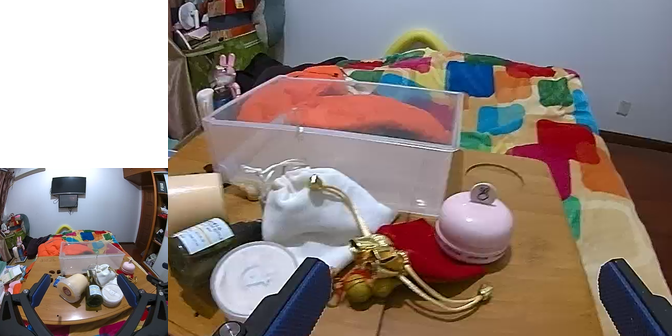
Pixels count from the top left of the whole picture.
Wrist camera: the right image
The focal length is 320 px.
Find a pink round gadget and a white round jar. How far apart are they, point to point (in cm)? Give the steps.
Pink round gadget: pixel (473, 224), depth ≈ 23.3 cm
White round jar: pixel (253, 279), depth ≈ 15.8 cm
Gap across the image ≈ 14.0 cm
Depth gap = 23.3 − 15.8 = 7.5 cm
Total distance = √(gap across the image² + depth gap²) = √(14.0² + 7.5²) = 15.9 cm
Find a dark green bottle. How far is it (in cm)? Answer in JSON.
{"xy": [202, 243], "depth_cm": 15.3}
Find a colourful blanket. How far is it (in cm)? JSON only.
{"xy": [520, 97], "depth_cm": 82.5}
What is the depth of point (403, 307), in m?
0.201
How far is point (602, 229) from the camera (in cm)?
49.8
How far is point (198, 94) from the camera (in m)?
0.881
